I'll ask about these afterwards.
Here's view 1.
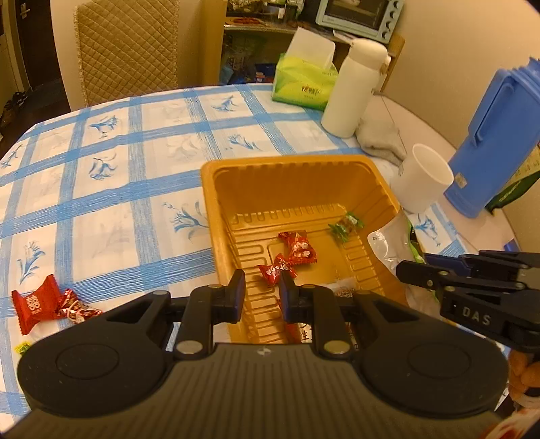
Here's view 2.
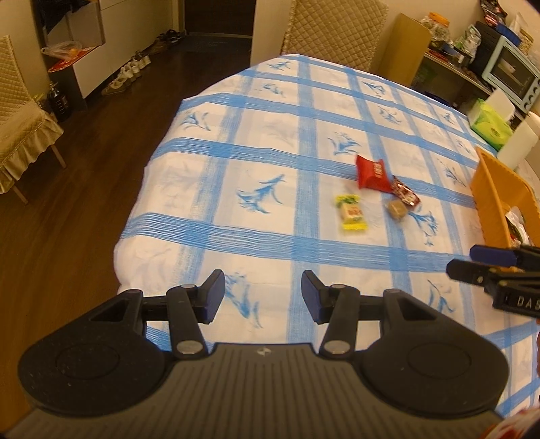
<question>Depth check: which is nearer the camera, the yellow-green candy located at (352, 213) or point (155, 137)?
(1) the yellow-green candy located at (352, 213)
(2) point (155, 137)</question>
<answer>(1) the yellow-green candy located at (352, 213)</answer>
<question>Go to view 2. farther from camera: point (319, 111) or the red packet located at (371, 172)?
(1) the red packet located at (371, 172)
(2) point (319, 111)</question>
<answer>(2) point (319, 111)</answer>
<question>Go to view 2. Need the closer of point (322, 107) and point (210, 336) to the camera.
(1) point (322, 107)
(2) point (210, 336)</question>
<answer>(2) point (210, 336)</answer>
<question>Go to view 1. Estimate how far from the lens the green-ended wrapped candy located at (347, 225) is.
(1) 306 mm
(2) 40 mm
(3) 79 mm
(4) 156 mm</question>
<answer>(1) 306 mm</answer>
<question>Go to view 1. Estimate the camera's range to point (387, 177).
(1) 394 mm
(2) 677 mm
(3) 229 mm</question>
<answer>(1) 394 mm</answer>
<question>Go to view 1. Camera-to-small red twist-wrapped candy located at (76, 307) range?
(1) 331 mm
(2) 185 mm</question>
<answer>(2) 185 mm</answer>
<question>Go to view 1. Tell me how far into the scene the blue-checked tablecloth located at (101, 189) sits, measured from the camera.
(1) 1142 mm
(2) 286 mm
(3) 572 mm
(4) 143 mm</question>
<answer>(2) 286 mm</answer>
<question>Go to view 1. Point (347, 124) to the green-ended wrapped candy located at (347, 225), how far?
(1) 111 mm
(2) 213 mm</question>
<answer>(2) 213 mm</answer>
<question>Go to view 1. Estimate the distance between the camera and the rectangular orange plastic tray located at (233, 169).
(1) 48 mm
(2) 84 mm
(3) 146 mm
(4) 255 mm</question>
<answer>(4) 255 mm</answer>
